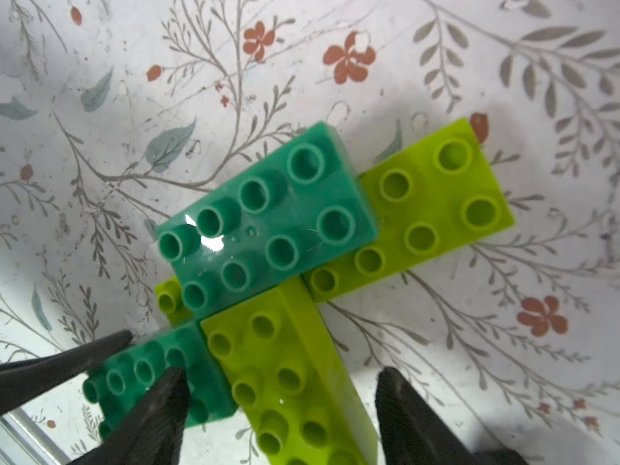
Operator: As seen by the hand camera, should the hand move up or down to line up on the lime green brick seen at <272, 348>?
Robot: up
